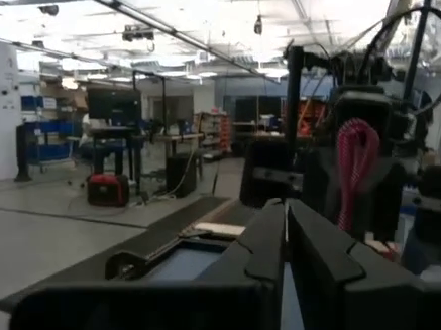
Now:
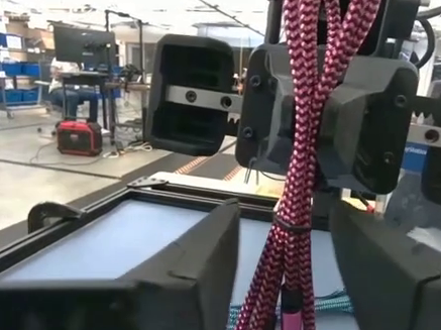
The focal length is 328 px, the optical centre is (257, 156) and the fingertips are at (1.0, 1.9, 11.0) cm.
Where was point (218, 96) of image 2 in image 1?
[286, 174]
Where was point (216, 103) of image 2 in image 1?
[284, 178]
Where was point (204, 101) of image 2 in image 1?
[276, 177]
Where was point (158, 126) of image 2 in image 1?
[246, 193]
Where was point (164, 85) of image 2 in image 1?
[251, 166]
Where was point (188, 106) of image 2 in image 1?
[266, 180]
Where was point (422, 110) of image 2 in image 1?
[411, 183]
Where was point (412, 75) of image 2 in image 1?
[400, 167]
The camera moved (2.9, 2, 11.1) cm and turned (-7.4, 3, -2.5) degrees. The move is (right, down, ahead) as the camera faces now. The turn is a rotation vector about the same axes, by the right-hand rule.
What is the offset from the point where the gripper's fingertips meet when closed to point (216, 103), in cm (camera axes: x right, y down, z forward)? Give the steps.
In image 1: (284, 178)
Lens distortion: small
Without the rotation = (284, 178) rotated by (7.4, -3, 2.5) degrees = (267, 136)
Shift in x = 267 − 216 = 51 px
Pixels from centre = 267 − 257 = 10 px
Depth = (focal length × move right − pixels from centre × move ahead) / shift = (328 × 2.9 − 10 × 11.1) / 51 = (951.2 − 111) / 51 = 840.2 / 51 = 16.5 cm
Right of the camera = (x − centre x) × depth / focal length = (216 − 257) × 16.5 / 328 = -2.1 cm
Down from the camera = (y − centre y) × depth / focal length = (103 − 156) × 16.5 / 328 = -2.7 cm
From the fingertips = (right, down, depth) − fingertips = (-2.1, -2.7, 16.5) − (1.0, 1.9, 11.0) = (-3.1, -4.6, 5.5) cm
If I closed now, would that point be between the fingertips? no
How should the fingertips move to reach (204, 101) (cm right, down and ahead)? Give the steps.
In image 1: (276, 177)
Lens distortion: small
Without the rotation = (276, 177) rotated by (7.4, -3, 2.5) degrees = (259, 135)
Shift in x = 259 − 204 = 55 px
Pixels from centre = 259 − 257 = 2 px
Depth = (focal length × move right − pixels from centre × move ahead) / shift = (328 × 2.9 − 2 × 11.1) / 55 = (951.2 − 22.2) / 55 = 929 / 55 = 16.9 cm
Right of the camera = (x − centre x) × depth / focal length = (204 − 257) × 16.9 / 328 = -2.7 cm
Down from the camera = (y − centre y) × depth / focal length = (101 − 156) × 16.9 / 328 = -2.8 cm
From the fingertips = (right, down, depth) − fingertips = (-2.7, -2.8, 16.9) − (1.0, 1.9, 11.0) = (-3.7, -4.7, 5.9) cm
If I closed now, would that point be between the fingertips? no
